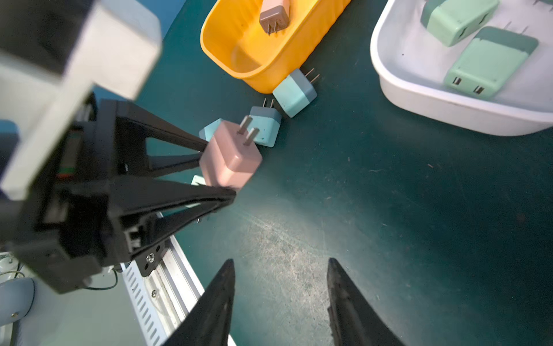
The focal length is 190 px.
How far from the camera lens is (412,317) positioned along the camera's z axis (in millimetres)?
175

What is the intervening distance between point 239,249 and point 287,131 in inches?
6.47

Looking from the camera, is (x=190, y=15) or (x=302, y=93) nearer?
(x=302, y=93)

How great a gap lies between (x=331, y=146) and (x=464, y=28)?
0.16m

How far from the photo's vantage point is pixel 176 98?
0.40 metres

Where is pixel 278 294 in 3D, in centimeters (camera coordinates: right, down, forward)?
(0.3, 14.2, 22.9)

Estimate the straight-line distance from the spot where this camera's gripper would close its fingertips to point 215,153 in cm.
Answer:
10.5

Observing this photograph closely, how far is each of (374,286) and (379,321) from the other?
0.511ft

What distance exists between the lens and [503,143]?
0.17 m

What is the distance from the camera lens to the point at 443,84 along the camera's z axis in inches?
7.95

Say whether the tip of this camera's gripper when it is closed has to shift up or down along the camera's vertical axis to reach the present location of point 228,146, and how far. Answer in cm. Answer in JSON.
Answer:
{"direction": "up", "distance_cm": 6.4}

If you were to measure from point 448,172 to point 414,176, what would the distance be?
28 millimetres

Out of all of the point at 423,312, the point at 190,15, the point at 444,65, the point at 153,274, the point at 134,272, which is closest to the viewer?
the point at 423,312

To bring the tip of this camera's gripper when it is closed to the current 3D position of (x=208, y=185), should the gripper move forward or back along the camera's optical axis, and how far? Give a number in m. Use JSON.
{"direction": "forward", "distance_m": 0.070}

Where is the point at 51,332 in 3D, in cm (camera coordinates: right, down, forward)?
(-47.1, 32.9, 40.8)

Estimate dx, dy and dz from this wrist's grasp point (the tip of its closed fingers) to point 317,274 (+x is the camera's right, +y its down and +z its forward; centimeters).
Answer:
(4.1, 6.2, 12.1)

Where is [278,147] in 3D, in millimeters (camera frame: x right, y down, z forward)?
(3, -23, 272)

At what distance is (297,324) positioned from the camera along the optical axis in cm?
21.3

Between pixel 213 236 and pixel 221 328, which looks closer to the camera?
pixel 221 328

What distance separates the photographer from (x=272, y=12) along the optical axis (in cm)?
28.9

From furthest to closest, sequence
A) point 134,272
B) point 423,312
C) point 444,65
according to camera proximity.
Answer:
point 134,272 → point 444,65 → point 423,312

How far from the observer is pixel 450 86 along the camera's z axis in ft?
0.65

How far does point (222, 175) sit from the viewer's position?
150mm

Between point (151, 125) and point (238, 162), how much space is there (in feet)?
0.24

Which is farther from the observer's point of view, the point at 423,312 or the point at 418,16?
the point at 418,16

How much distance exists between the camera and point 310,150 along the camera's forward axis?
0.25 meters

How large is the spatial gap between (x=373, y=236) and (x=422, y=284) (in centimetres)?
5.2
